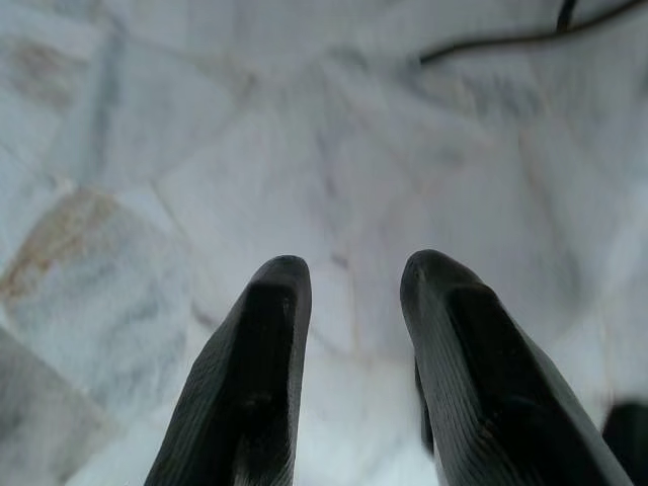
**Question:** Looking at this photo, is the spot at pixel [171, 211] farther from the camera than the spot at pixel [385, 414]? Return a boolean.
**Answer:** True

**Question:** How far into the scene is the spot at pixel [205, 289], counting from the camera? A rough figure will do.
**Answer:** 74 cm.

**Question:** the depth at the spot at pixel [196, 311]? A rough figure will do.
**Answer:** 74 cm.

